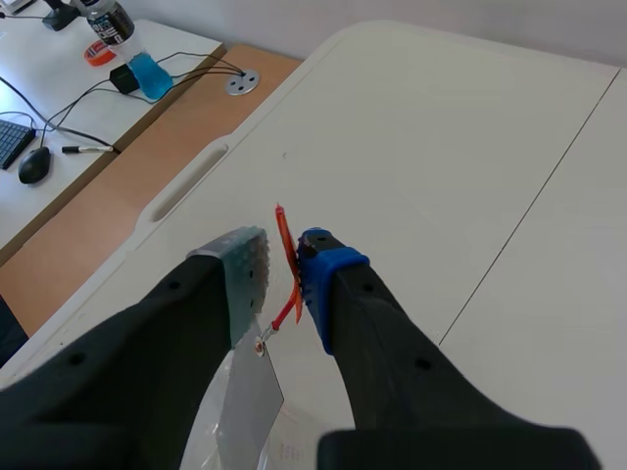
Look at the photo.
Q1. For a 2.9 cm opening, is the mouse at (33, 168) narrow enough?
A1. no

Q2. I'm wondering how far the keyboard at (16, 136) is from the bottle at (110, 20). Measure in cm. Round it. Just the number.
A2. 41

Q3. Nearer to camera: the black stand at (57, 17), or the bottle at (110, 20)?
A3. bottle

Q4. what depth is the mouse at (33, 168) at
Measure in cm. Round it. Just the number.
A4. 80

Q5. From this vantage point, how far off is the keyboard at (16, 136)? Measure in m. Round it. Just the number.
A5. 0.88

